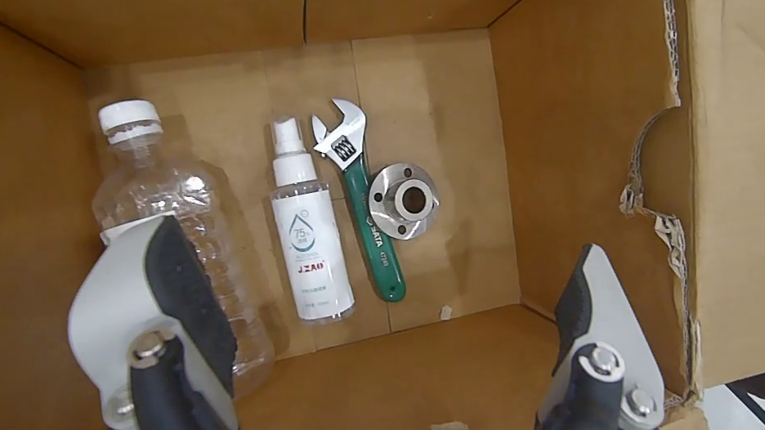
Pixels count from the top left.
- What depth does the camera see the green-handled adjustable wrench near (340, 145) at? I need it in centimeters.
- It's roughly 28.0 cm from the lens.
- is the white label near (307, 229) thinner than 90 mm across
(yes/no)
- Yes.
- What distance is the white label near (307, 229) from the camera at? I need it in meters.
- The camera is 0.260 m from the white label near (307, 229).
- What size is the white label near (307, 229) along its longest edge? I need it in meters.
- 0.084 m or so.
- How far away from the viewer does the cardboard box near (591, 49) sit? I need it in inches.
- Its depth is about 8.4 in.
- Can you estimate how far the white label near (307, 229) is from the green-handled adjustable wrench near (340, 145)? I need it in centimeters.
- Around 6.6 cm, point to point.
